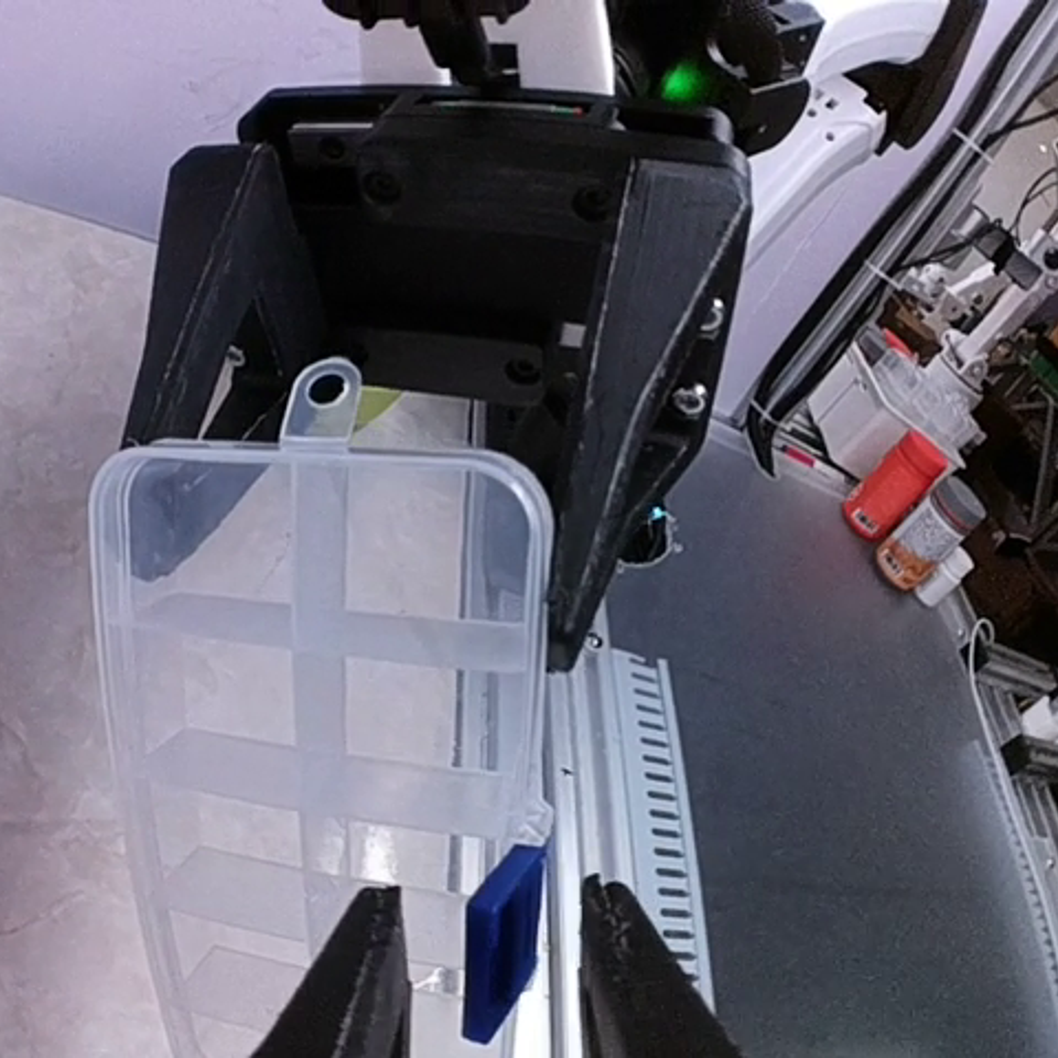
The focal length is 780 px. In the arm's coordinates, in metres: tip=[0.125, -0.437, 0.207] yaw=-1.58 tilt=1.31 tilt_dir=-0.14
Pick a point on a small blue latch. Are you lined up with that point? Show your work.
Small blue latch: pixel (503, 913)
Going straight down, the gripper lands at: (492, 915)
Gap right in the image ~ -0.001 m
Gap up in the image ~ -0.002 m
Image right, in the arm's axes = (cos(yaw), sin(yaw)) = (cos(-1.58), sin(-1.58)) = (-0.009, -1.000)
Image up, in the arm's axes = (-sin(yaw), cos(yaw)) = (1.000, -0.009)
Move = gap right * image right + gap up * image up = -0.001 * (-0.009, -1.000) + (-0.002) * (1.000, -0.009) = (-0.002, 0.001) m
New position = tip + move = (0.125, -0.437) + (-0.002, 0.001) = (0.123, -0.436) m
Length of the move = sqrt((-0.002)**2 + 0.001**2) = 0.002 m
Lined up (within 0.02 m)? 0.002 < 0.02, so yes
